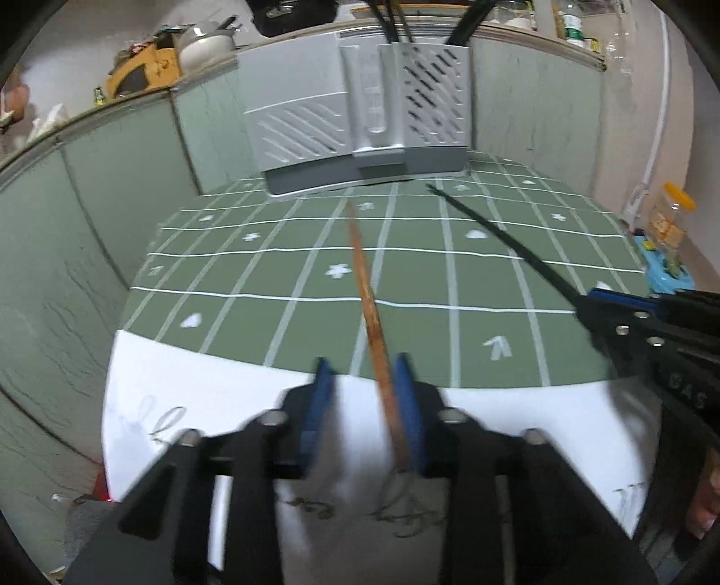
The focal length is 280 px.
Which object has the greater depth, the brown wooden chopstick located at (366, 288) or the white paper sheet located at (225, 396)?
Options: the brown wooden chopstick | the white paper sheet
=> the brown wooden chopstick
Need depth of pixel (360, 459) from the camera.
Options: 3 centimetres | 2 centimetres | 5 centimetres | 10 centimetres
=> 10 centimetres
How far apart are pixel (408, 217) and the brown wooden chopstick located at (366, 288) in real space, point to point?
Options: 3 centimetres | 7 centimetres | 9 centimetres | 5 centimetres
=> 9 centimetres
What is the distance between the white paper sheet located at (225, 396) and pixel (309, 266), measured point to point?
Options: 26 centimetres | 17 centimetres | 11 centimetres | 41 centimetres
=> 11 centimetres
What's the range from the camera to pixel (496, 187)?
Options: 15 centimetres | 27 centimetres
=> 27 centimetres
the depth at pixel (309, 266)?
Options: 34 centimetres | 19 centimetres
=> 19 centimetres
which is nearer, pixel (182, 289) or pixel (502, 343)
Options: pixel (502, 343) | pixel (182, 289)
=> pixel (502, 343)
Depth order question: does pixel (583, 405) come after pixel (408, 217) going away from the camera?
Options: No | Yes
=> No
